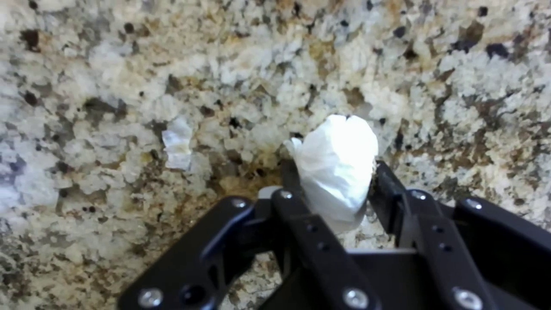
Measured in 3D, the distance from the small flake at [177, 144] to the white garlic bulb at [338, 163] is 9 centimeters.
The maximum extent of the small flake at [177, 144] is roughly 3 centimeters.
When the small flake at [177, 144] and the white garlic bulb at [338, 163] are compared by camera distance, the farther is the small flake.
